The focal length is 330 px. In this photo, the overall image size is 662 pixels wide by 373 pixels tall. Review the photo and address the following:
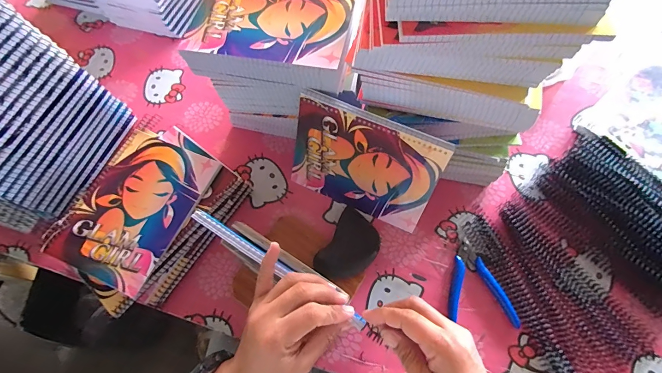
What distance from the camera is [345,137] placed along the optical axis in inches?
17.04

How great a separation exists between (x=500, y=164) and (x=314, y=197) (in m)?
0.269

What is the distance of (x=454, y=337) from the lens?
0.825 ft

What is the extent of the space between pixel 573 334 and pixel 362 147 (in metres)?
0.346

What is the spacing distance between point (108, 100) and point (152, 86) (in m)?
0.102

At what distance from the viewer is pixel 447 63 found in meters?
0.345

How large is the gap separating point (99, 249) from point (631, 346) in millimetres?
666

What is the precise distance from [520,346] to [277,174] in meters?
0.402

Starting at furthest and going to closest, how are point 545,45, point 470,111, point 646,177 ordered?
1. point 646,177
2. point 470,111
3. point 545,45

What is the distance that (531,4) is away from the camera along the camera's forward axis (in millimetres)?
302

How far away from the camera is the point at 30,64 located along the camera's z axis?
407 mm

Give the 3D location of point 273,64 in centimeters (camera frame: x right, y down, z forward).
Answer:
(-6.8, -14.4, 39.4)

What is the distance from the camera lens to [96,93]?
0.497 m

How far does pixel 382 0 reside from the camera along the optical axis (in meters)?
0.325

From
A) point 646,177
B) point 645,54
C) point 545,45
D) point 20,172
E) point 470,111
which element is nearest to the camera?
point 545,45

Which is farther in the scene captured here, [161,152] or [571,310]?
[161,152]

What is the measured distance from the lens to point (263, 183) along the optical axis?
0.519 m

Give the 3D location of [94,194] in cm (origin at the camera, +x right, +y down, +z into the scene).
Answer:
(-32.4, 1.0, 45.6)

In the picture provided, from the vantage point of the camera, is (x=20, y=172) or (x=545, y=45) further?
(x=20, y=172)

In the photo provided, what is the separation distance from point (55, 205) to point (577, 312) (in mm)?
721

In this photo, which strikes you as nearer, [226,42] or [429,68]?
[429,68]

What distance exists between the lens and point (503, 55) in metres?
0.328

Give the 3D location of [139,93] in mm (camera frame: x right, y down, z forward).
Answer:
(-343, -166, 598)
